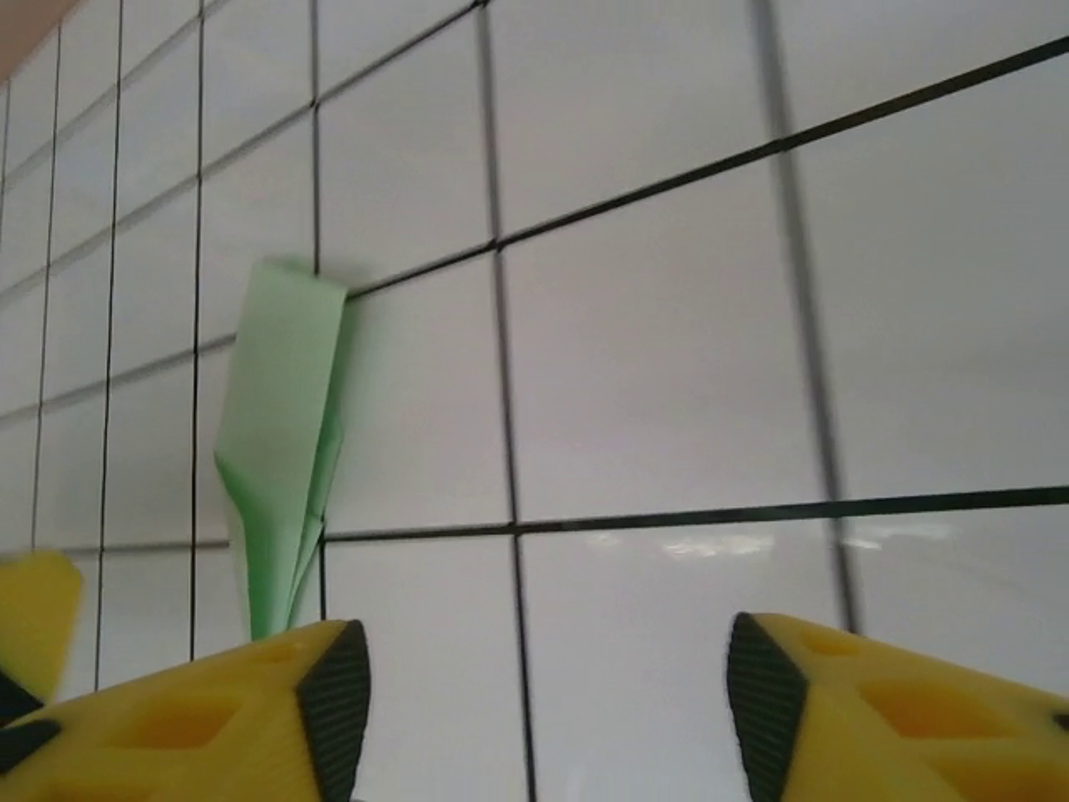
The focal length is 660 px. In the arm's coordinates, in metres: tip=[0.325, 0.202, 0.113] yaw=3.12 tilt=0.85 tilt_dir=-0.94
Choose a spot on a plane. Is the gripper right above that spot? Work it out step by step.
Plane: at (284, 418)
Where the gripper would land: (763, 590)
Offset right in the picture ≈ -0.206 m
Offset up in the picture ≈ 0.068 m
Picture right, in the arm's axes = (cos(yaw), sin(yaw)) = (cos(3.12), sin(3.12)) = (-1.000, 0.022)
Picture up, in the arm's axes = (-sin(yaw), cos(yaw)) = (-0.022, -1.000)
Move = offset right × picture right + offset up × picture up = -0.206 × (-1.000, 0.022) + 0.068 × (-0.022, -1.000) = (0.205, -0.073) m
New position = tip + move = (0.325, 0.202) + (0.205, -0.073) = (0.530, 0.129) m
Length of the move = √(0.205² + (-0.073)²) = 0.218 m
Lined up (within 0.02 m)? 0.218 ≥ 0.02, so no
